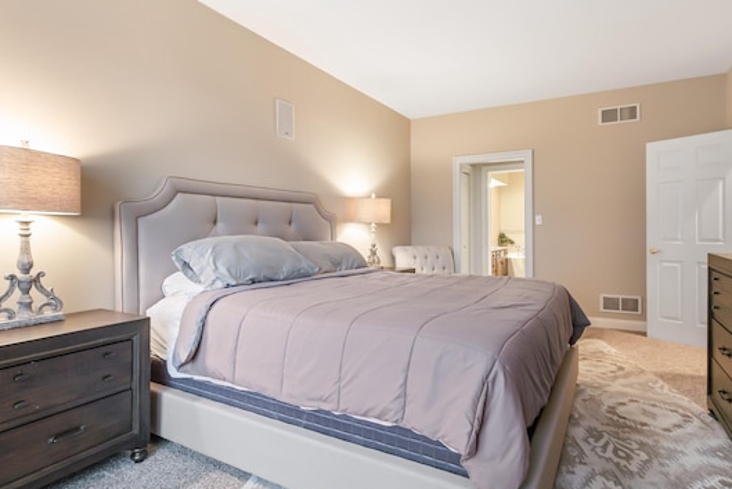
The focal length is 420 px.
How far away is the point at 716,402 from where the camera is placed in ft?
7.68

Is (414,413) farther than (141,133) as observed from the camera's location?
No

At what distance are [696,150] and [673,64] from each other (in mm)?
819

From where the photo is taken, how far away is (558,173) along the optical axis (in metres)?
4.91

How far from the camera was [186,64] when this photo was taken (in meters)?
2.74

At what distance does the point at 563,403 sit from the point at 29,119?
282 centimetres

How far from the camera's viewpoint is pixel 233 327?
1.81m

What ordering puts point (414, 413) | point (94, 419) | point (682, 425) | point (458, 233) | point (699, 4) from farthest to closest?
point (458, 233) → point (699, 4) → point (682, 425) → point (94, 419) → point (414, 413)

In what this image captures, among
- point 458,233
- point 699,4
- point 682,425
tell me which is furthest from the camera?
point 458,233

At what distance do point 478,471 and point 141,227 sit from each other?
7.01ft

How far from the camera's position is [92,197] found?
7.41 ft

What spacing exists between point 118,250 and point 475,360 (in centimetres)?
203

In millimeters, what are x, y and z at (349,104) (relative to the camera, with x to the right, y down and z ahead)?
(-175, -1449, 4410)

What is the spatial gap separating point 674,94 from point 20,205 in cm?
542

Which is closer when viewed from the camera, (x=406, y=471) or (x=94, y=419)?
(x=406, y=471)

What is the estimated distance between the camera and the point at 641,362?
3436 mm

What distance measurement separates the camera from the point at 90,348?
5.68ft

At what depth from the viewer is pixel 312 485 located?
1.55 meters

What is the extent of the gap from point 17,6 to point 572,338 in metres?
3.43

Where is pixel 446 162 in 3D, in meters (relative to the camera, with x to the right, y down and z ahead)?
(1.05, -1.06, 5.55)

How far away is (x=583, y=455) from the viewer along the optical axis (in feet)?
6.55

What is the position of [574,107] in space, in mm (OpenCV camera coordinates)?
(2341, -1532, 4798)

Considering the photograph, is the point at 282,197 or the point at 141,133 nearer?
the point at 141,133
